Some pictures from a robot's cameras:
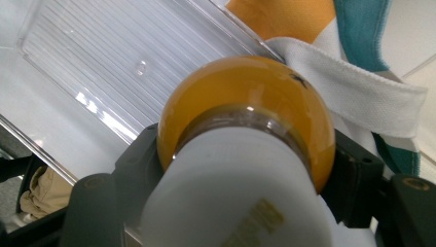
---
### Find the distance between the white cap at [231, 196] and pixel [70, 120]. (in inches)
9.9in

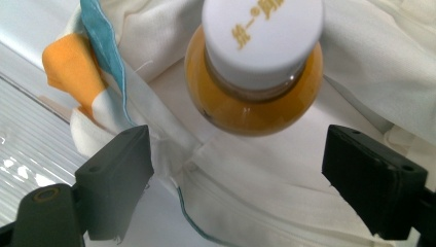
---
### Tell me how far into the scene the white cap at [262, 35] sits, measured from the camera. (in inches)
2.1in

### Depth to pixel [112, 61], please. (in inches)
5.3in

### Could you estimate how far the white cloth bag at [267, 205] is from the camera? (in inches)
6.8in

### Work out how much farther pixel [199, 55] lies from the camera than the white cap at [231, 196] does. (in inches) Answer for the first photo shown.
5.8in

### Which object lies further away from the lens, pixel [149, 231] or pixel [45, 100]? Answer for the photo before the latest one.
Pixel [45, 100]

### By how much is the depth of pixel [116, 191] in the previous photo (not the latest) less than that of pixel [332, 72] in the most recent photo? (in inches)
3.9in

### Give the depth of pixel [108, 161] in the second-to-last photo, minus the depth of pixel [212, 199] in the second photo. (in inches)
3.1in

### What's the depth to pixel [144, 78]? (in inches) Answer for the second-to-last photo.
8.5in

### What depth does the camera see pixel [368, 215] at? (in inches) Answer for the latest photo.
2.9in

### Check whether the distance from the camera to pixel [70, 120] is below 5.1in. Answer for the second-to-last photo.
Nope

